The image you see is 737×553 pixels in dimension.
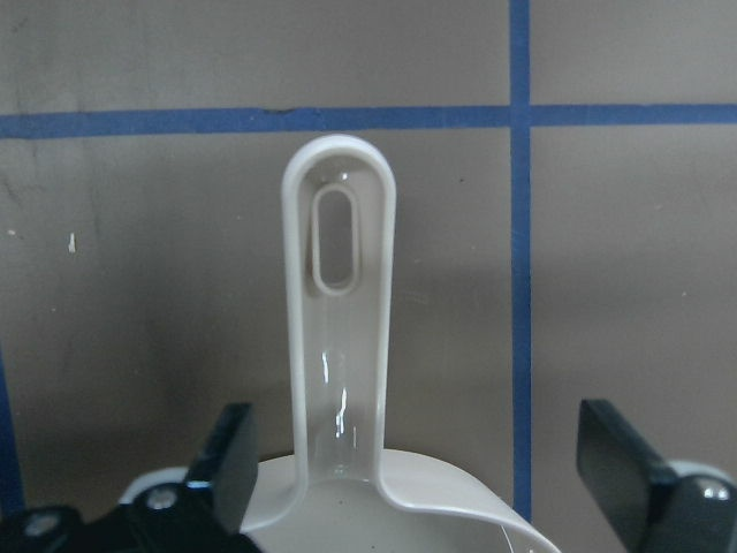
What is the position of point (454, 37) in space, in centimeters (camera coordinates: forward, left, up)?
(23.9, -3.4, 10.6)

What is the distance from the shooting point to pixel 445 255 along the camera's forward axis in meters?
0.252

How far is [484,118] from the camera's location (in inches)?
9.70

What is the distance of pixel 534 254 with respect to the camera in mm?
259

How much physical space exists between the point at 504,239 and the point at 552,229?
2.4 centimetres

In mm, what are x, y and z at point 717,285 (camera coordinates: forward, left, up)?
(279, -177, -5)

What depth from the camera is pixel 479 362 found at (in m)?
0.262

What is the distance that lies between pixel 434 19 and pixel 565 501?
24.6cm

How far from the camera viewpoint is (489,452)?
0.883 feet

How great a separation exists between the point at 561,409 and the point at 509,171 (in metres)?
0.123

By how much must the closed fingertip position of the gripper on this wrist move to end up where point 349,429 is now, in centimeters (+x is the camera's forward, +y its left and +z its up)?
(9.5, 2.5, -3.4)

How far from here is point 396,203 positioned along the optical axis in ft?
0.803

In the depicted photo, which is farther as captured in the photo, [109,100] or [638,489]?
[109,100]

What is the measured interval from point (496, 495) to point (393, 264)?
13.0cm

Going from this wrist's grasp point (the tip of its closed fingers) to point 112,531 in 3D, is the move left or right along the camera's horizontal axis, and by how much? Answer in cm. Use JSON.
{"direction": "left", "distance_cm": 5.8}

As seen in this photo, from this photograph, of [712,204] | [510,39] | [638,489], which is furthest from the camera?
[712,204]

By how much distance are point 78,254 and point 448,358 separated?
170mm

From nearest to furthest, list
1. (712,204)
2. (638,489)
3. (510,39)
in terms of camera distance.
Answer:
(638,489) < (510,39) < (712,204)

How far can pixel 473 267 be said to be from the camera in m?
0.255

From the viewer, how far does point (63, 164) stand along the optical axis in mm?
220

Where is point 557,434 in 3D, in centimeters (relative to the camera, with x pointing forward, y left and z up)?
(27.4, -9.2, -8.1)

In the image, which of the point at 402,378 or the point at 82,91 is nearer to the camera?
the point at 82,91

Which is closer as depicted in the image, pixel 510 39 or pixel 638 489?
pixel 638 489

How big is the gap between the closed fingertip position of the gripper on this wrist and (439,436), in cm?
11.3

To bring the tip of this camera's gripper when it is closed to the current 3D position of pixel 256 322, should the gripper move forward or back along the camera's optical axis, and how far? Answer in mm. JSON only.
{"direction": "forward", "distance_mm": 82}

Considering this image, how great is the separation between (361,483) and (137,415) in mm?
107

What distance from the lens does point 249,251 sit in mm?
237
